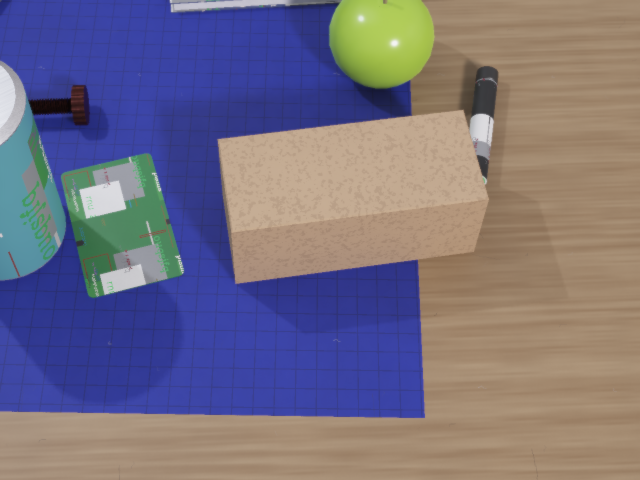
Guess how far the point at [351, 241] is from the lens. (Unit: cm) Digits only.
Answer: 60.3
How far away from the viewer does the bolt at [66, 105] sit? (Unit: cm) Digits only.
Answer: 66.4
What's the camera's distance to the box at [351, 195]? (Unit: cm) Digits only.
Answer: 58.7
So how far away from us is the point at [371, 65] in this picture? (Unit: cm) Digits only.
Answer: 65.7
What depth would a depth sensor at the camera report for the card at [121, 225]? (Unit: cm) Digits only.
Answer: 64.0
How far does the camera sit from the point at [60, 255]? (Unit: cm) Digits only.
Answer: 63.0
